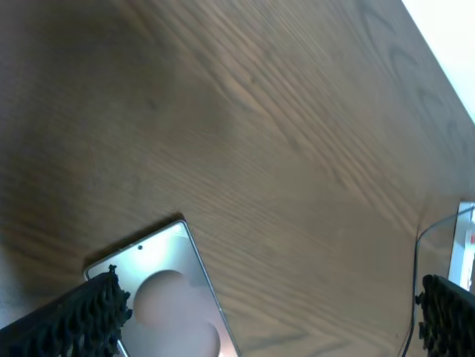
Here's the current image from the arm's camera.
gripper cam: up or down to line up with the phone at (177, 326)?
Down
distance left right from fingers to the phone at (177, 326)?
Left 8.3cm
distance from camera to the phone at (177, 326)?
25.8cm
